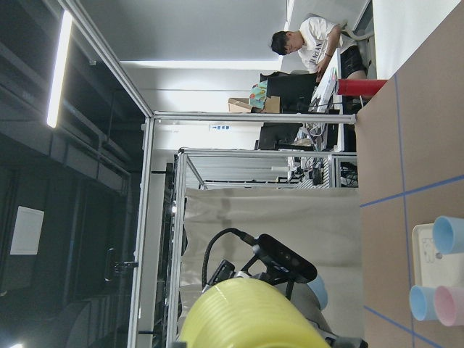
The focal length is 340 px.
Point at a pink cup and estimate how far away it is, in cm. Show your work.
Pixel: (448, 299)
Edge pixels: (448, 286), (448, 325)
Apparent span = 325 - 286 = 39 px
Real span ≈ 7.5 cm
Depth = focal length × real span / apparent span = 340 × 7.5 / 39 = 65.4 cm
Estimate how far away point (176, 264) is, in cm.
191.8
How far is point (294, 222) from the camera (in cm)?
198.3
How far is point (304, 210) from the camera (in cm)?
199.3
